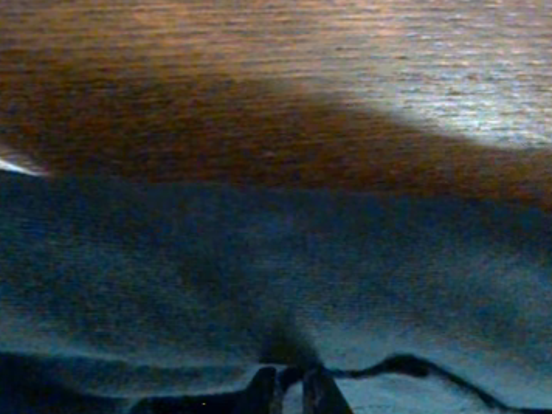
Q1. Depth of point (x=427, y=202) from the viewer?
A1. 10.3 cm.

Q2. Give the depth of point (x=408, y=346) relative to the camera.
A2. 10.5 cm.

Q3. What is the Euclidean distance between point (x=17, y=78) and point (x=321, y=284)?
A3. 6.6 cm.

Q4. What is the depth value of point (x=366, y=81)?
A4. 9.4 cm.

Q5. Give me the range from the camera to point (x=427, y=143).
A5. 10.3 cm.

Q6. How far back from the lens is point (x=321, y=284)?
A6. 9.7 cm.

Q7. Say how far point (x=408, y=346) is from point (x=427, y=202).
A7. 3.1 cm.

